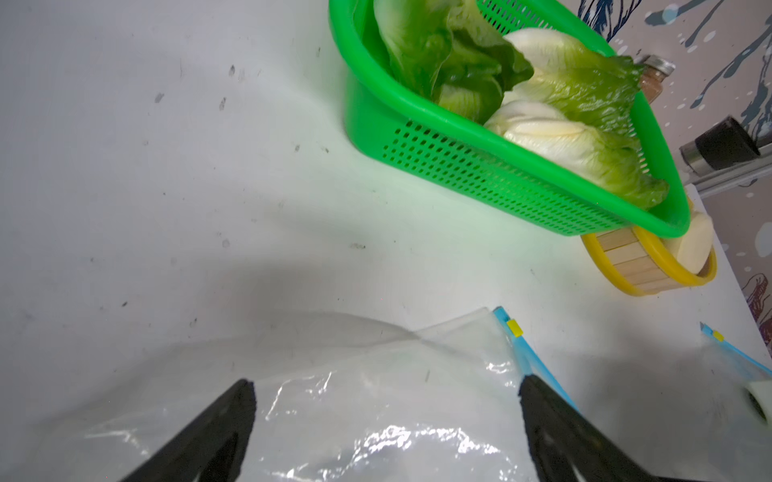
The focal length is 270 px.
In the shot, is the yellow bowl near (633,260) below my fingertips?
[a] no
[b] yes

a

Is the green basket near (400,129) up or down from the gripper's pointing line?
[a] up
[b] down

a

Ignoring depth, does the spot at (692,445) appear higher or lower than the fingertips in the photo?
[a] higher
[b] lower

b

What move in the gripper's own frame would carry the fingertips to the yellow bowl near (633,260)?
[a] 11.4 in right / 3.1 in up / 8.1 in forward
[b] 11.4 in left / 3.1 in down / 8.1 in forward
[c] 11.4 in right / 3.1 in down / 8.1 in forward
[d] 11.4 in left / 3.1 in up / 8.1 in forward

c

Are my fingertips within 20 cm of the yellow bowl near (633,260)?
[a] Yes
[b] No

b

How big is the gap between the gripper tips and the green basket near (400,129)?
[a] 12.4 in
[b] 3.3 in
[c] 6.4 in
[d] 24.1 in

c

